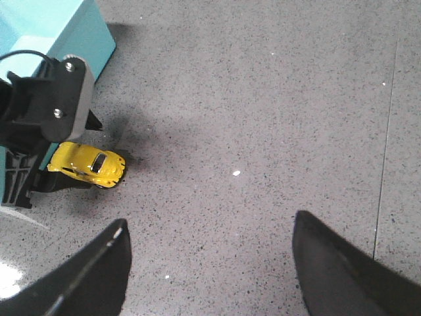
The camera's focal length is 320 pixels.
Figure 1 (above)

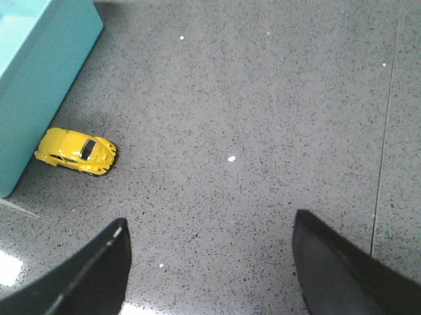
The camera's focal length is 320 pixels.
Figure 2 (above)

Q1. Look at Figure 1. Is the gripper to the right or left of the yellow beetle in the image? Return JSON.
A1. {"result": "right"}

